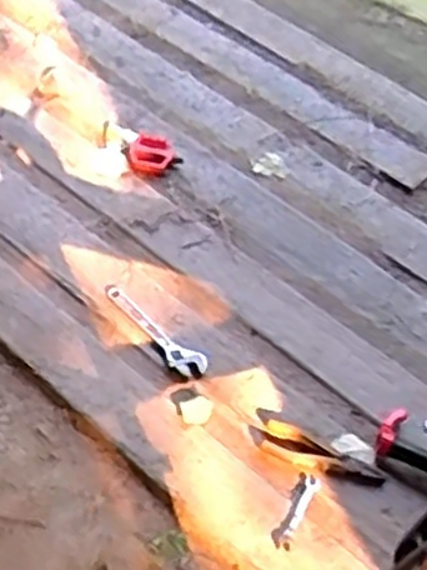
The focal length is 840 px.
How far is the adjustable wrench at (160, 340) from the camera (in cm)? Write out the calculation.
Edges: (105, 291), (207, 371)
Physical size across the view ≈ 19.6 cm
Size in the image = √((207 − 105)² + (371 − 291)²) = 130 px
Distance = focal length × physical size / size in the image = 840 × 19.6 / 130 = 126.6 cm
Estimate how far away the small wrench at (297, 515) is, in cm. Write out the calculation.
Edges: (313, 475), (277, 548)
Physical size across the view ≈ 10.9 cm
Size in the image = √((313 − 277)² + (548 − 475)²) = 81 px
Distance = focal length × physical size / size in the image = 840 × 10.9 / 81 = 113.0 cm
